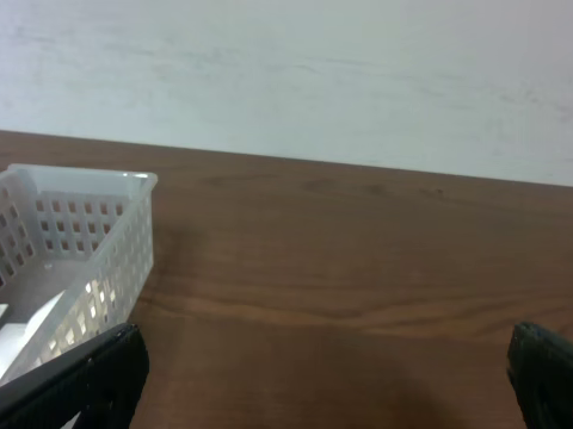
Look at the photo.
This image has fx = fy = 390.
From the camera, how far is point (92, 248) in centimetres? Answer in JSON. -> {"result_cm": 37.1}
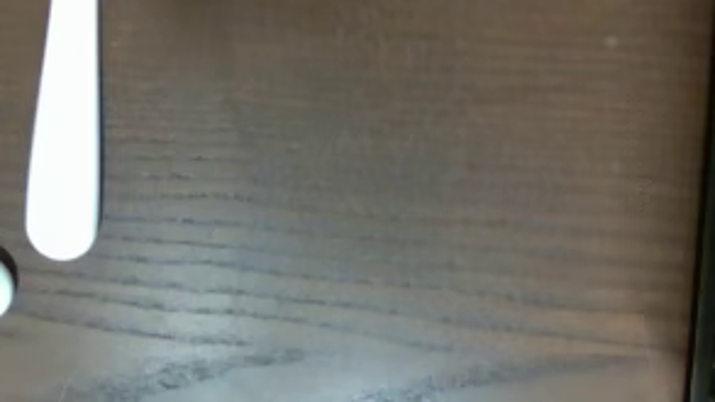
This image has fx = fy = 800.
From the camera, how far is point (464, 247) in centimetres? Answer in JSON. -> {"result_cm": 25.3}
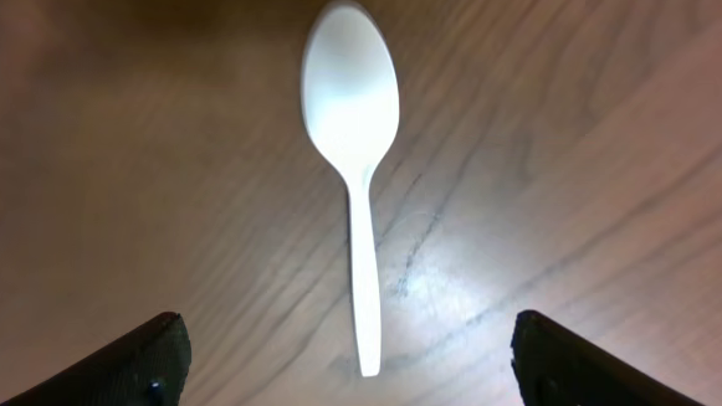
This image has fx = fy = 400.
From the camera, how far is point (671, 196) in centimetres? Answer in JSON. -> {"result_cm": 19.1}
